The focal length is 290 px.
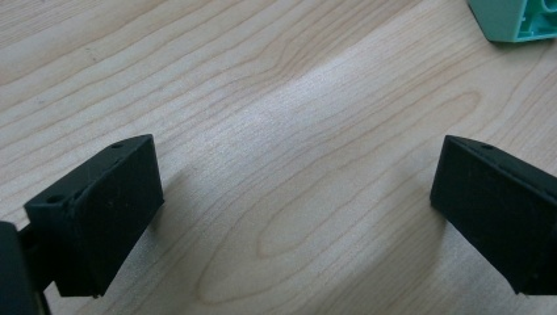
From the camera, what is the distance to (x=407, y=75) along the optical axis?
11.5cm

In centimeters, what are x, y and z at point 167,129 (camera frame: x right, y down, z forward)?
(-4.1, -1.1, 10.6)

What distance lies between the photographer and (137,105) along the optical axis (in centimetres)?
10.9

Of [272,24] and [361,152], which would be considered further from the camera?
[272,24]

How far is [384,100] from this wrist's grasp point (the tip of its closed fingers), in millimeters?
41

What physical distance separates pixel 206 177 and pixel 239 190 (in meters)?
0.012

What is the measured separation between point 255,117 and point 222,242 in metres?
0.046

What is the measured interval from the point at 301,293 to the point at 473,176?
0.057 metres

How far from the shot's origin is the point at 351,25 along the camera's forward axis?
12.5cm

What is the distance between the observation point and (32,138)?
0.103 metres

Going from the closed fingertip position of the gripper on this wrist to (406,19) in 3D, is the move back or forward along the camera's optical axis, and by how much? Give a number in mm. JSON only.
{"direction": "forward", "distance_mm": 19}

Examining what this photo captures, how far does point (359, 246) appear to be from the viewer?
0.091 meters

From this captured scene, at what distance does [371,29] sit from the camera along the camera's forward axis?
0.124m

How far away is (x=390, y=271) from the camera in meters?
0.088

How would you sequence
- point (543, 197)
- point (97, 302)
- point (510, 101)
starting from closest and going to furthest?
point (543, 197)
point (97, 302)
point (510, 101)

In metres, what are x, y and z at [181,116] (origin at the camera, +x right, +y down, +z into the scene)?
(-0.036, -0.016, 0.108)

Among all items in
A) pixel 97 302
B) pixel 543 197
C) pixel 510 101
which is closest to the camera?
pixel 543 197

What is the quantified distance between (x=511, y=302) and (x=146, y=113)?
136 millimetres

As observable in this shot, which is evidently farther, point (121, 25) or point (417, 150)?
point (121, 25)

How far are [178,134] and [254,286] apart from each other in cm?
5.9

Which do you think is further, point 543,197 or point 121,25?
point 121,25

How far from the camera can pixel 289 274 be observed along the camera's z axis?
0.287ft

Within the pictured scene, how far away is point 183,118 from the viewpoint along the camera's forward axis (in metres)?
0.107

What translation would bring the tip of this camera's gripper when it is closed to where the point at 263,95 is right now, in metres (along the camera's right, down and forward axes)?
(-0.010, -0.020, 0.004)

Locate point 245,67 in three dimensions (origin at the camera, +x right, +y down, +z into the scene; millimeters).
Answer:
(-14, -37, 116)

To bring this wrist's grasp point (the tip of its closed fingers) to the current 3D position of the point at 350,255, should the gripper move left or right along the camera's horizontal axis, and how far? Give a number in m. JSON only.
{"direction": "right", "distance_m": 0.018}

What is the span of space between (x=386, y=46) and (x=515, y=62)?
54 millimetres
